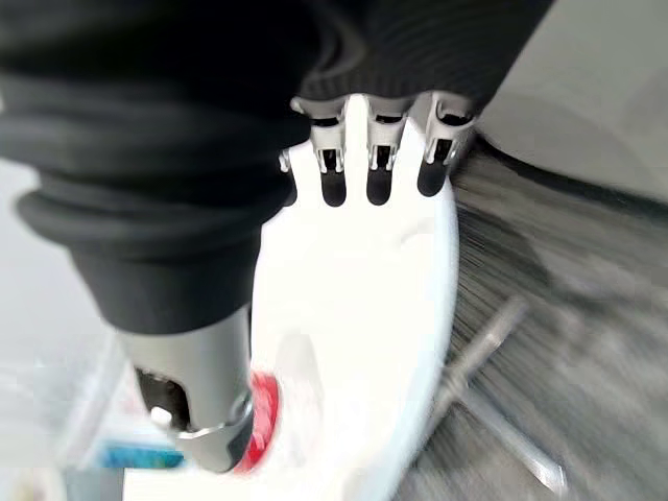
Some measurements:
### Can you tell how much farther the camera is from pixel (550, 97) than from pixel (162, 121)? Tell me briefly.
Roughly 39.3 cm.

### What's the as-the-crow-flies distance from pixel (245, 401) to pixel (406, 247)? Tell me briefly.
Roughly 17.9 cm in a straight line.

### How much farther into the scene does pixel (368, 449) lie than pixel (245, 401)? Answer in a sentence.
Depth difference is 11.5 cm.

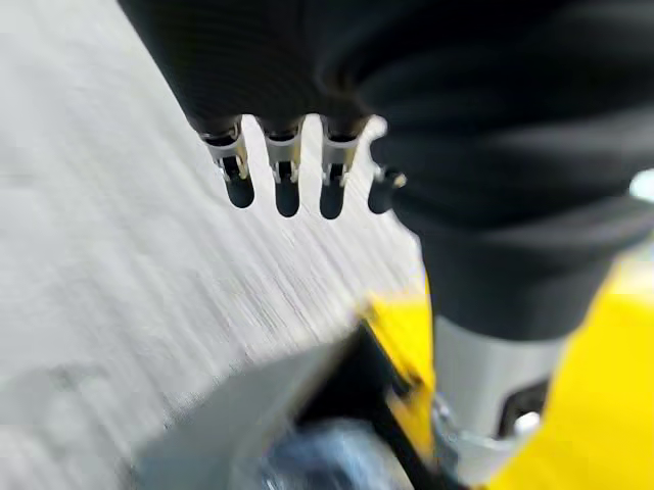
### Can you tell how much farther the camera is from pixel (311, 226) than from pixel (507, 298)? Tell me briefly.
Roughly 86.8 cm.

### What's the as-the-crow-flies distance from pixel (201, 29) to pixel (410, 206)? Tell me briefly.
Roughly 5.6 cm in a straight line.

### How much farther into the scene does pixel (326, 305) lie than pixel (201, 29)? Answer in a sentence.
Depth difference is 80.3 cm.

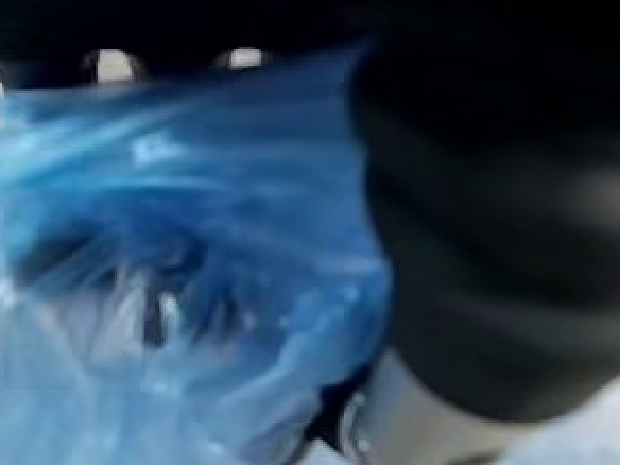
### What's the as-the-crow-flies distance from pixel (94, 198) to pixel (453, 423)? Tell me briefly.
Roughly 6.9 cm in a straight line.

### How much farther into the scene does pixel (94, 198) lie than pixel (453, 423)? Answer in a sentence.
Depth difference is 3.1 cm.

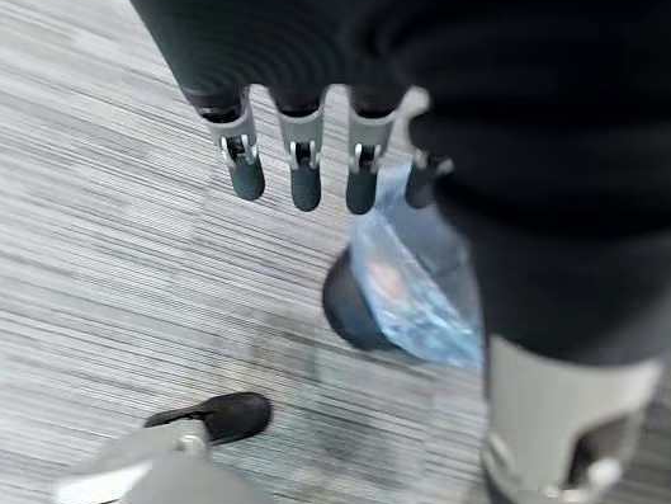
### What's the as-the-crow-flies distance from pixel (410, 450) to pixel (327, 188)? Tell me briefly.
Roughly 45.0 cm in a straight line.

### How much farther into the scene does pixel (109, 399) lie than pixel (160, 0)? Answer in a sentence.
Depth difference is 48.0 cm.

